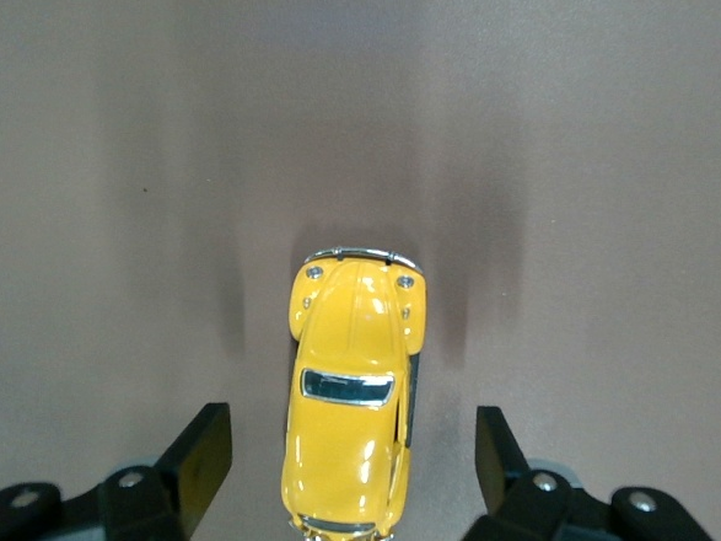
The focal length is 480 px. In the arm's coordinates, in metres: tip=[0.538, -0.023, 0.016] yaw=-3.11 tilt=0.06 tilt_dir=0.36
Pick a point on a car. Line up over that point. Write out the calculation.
Car: pixel (350, 381)
Spot straight below the gripper: (357, 421)
Offset right in the picture ≈ 0.000 m
Offset up in the picture ≈ 0.020 m
Picture right, in the arm's axes = (cos(yaw), sin(yaw)) = (cos(-3.11), sin(-3.11)) = (-1.000, -0.032)
Picture up, in the arm's axes = (-sin(yaw), cos(yaw)) = (0.032, -1.000)
Move = offset right × picture right + offset up × picture up = 0.000 × (-1.000, -0.032) + 0.020 × (0.032, -1.000) = (0.001, -0.020) m
Goal = tip + move = (0.538, -0.023) + (0.001, -0.020) = (0.539, -0.043) m
Length of the move = √(0.001² + (-0.020)²) = 0.02002 m
Lined up to begin with (within 0.02 m)? 0.02002 ≥ 0.02, so no
